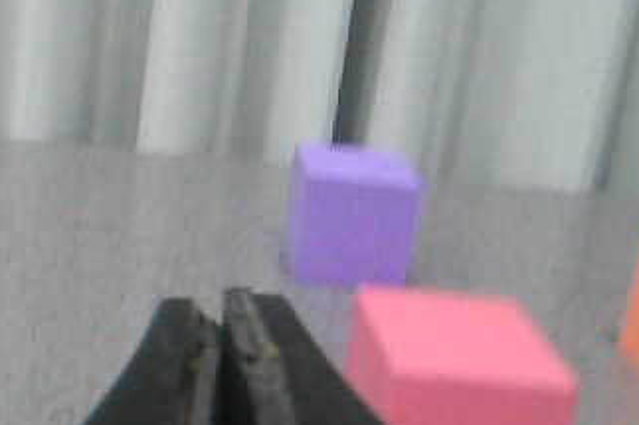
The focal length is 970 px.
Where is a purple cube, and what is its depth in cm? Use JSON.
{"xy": [355, 194], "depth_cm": 50.4}
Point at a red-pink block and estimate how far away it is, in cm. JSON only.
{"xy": [456, 370], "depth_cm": 30.5}
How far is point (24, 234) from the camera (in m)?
0.54
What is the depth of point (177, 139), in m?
0.73
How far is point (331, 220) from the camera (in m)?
0.51
